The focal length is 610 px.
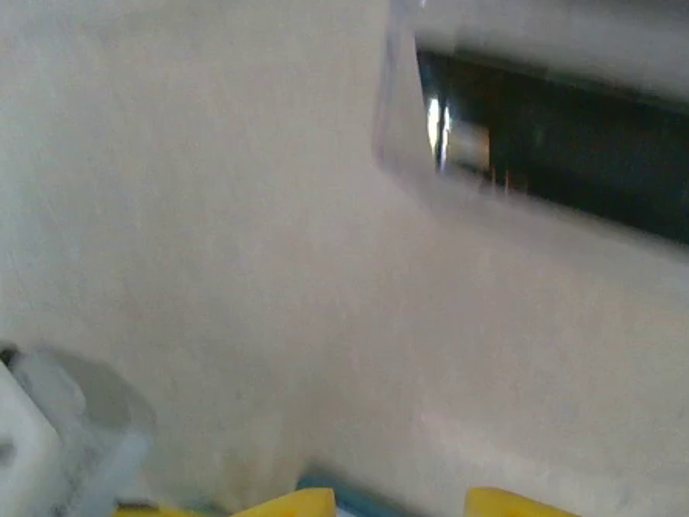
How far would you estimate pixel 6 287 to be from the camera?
30.0cm

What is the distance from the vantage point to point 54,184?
26.8 cm

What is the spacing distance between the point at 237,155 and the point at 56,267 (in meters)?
0.12

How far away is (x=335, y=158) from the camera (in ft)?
0.63

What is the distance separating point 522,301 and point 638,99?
0.08 m

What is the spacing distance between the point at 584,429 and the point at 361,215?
0.09 m

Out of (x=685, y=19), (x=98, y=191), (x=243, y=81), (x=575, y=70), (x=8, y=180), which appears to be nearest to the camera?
(x=575, y=70)

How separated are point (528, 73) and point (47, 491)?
0.474ft

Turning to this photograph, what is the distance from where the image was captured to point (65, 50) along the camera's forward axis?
9.87 inches

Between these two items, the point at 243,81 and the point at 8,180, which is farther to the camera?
the point at 8,180

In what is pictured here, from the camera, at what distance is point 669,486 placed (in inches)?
6.04

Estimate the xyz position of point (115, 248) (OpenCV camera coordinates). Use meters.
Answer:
(-0.092, -0.004, 0.254)

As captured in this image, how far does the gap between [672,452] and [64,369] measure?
0.532 feet

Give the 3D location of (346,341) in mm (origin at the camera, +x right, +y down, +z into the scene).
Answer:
(1, 28, 202)

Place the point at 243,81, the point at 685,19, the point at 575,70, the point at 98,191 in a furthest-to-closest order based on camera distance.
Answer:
the point at 98,191
the point at 243,81
the point at 685,19
the point at 575,70

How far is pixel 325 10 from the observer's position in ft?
0.61

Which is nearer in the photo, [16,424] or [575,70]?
[575,70]

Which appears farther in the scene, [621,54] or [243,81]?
[243,81]

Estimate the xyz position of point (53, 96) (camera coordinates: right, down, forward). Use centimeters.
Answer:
(-11.8, -6.5, 25.9)

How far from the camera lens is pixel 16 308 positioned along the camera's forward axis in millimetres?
299

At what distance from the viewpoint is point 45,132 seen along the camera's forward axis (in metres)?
0.27

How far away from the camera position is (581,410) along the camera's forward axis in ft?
0.54
